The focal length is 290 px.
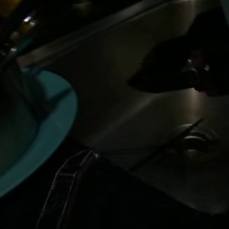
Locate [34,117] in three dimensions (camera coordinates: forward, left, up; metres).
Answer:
(0.257, 0.068, -0.002)

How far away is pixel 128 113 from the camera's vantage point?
593 millimetres

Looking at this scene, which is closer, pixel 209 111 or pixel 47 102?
pixel 47 102

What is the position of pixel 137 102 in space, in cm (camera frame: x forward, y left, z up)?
(61.0, -5.1, 2.5)

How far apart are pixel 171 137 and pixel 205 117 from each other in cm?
8.4

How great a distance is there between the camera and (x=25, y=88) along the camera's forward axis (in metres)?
0.25

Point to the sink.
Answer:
(125, 77)

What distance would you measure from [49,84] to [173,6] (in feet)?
1.37

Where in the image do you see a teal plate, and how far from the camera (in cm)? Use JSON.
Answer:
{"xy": [35, 150], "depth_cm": 23.1}

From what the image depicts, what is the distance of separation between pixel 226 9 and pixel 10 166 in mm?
190

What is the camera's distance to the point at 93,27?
0.53 metres

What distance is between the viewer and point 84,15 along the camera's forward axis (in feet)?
1.79

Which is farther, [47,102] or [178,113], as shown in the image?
[178,113]

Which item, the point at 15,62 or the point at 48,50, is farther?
the point at 48,50

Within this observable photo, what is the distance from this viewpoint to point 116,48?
550 mm

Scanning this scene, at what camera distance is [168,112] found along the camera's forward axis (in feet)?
1.92

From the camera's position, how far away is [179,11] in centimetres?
61.9

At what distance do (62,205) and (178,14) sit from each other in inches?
24.17

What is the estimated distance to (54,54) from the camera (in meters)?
0.48
